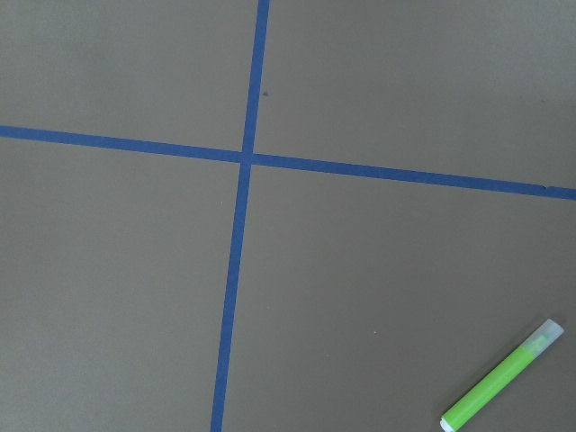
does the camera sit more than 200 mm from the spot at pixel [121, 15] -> Yes
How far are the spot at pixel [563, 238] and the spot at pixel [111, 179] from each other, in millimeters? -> 409
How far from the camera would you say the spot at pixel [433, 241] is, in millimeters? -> 373
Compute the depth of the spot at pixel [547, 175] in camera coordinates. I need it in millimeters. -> 374
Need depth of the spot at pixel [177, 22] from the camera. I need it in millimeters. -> 377
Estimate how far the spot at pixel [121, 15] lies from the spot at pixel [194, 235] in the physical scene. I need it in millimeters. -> 210
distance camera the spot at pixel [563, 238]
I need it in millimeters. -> 373
